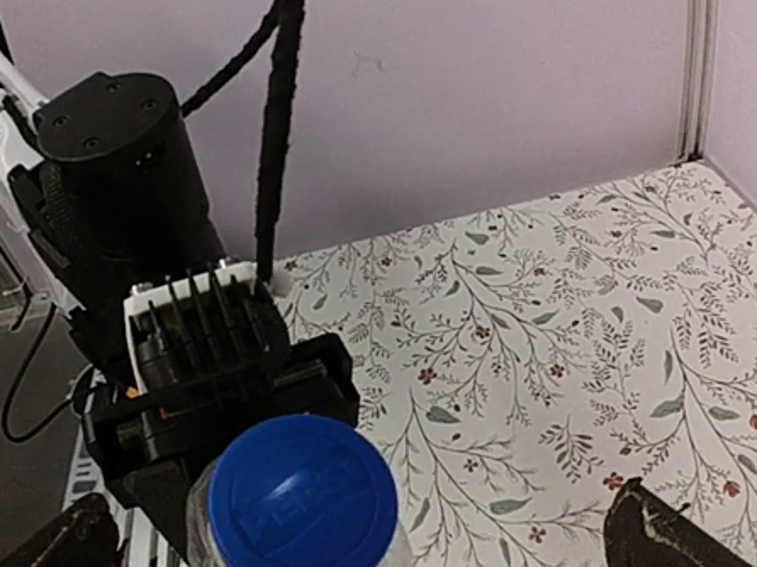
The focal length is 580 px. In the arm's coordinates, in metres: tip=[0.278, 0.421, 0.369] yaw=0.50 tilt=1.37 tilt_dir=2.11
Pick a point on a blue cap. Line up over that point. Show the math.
Blue cap: pixel (304, 506)
Spot straight below the gripper: (361, 527)
Offset right in the picture ≈ -0.006 m
Offset up in the picture ≈ -0.004 m
Picture right, in the arm's axes = (cos(yaw), sin(yaw)) = (cos(0.50), sin(0.50)) = (0.878, 0.479)
Picture up, in the arm's axes = (-sin(yaw), cos(yaw)) = (-0.479, 0.878)
Move = offset right × picture right + offset up × picture up = -0.006 × (0.878, 0.479) + (-0.004) × (-0.479, 0.878) = (-0.003, -0.006) m
New position = tip + move = (0.278, 0.421) + (-0.003, -0.006) = (0.275, 0.415) m
Length of the move = √((-0.003)² + (-0.006)²) = 0.007 m
Lined up to begin with (within 0.02 m)? 0.007 < 0.02, so yes
